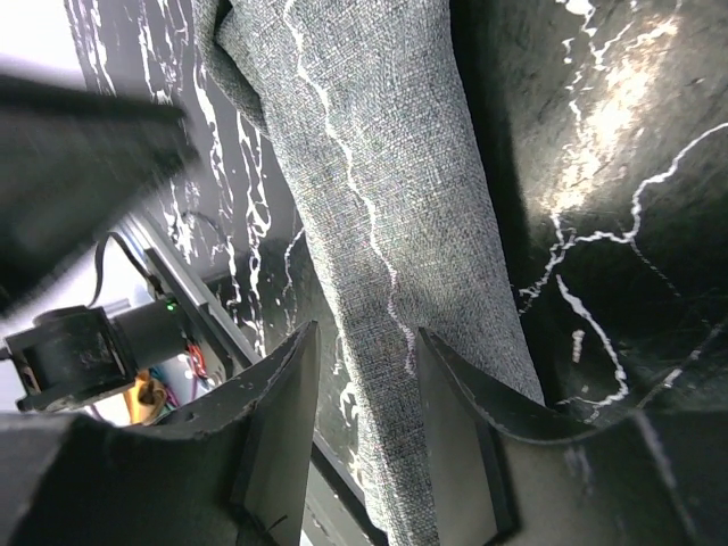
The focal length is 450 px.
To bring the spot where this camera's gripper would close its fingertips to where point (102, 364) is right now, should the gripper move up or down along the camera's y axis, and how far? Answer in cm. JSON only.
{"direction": "down", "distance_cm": 5.9}

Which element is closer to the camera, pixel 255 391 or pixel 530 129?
pixel 255 391

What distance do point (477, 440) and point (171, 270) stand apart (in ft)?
1.527

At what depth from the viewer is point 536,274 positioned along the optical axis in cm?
13.4

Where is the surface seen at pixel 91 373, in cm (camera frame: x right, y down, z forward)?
(-24.4, 8.4, 38.8)

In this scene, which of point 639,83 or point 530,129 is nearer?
point 639,83

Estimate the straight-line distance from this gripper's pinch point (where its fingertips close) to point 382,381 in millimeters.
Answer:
18

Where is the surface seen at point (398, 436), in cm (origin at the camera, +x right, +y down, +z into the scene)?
(1.0, 5.4, 15.2)

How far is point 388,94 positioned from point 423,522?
14.0cm

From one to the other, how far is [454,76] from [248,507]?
116mm

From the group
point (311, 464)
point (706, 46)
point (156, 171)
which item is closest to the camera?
point (706, 46)

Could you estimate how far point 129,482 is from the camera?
0.040m

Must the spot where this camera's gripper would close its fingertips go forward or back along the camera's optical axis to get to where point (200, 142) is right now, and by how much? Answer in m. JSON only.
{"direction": "forward", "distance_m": 0.148}

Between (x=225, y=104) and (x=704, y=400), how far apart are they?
252mm

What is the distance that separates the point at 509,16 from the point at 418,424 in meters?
0.125

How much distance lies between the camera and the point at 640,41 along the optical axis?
3.72 inches

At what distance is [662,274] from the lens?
4.21 inches

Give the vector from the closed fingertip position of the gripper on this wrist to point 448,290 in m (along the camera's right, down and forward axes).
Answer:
(0.027, -0.015, -0.011)

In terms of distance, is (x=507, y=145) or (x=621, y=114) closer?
(x=621, y=114)

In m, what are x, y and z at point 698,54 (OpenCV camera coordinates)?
(0.066, -0.045, 0.088)

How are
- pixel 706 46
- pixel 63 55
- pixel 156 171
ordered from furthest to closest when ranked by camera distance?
pixel 63 55 > pixel 156 171 > pixel 706 46

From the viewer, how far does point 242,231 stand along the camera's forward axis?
0.294 meters

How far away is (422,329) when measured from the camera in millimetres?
137

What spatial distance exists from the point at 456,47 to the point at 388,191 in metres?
0.046

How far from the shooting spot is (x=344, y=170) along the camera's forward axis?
0.473 ft

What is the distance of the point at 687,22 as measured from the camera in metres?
0.088

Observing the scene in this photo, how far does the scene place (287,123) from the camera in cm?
14.8
